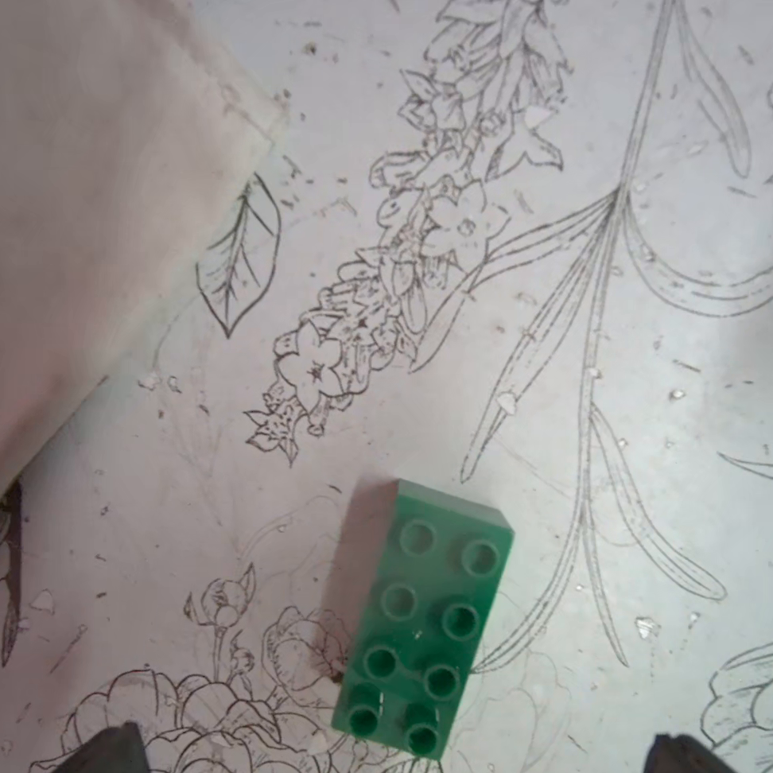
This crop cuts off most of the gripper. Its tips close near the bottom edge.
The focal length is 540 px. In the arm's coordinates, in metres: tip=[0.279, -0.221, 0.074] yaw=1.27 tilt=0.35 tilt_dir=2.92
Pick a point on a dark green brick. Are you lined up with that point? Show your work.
Dark green brick: at (425, 621)
Where the gripper would land: (405, 648)
Offset right in the image: about 0.005 m
Offset up in the image: about 0.007 m
Image right, in the arm's axes = (cos(yaw), sin(yaw)) = (cos(1.27), sin(1.27)) = (0.296, 0.955)
Image up, in the arm's axes = (-sin(yaw), cos(yaw)) = (-0.955, 0.296)
Move = offset right * image right + offset up * image up = 0.005 * (0.296, 0.955) + 0.007 * (-0.955, 0.296) = (-0.005, 0.007) m
New position = tip + move = (0.279, -0.221) + (-0.005, 0.007) = (0.274, -0.214) m
Length of the move = sqrt((-0.005)^2 + 0.007^2) = 0.009 m
Lined up (within 0.02 m)? 0.009 < 0.02, so yes
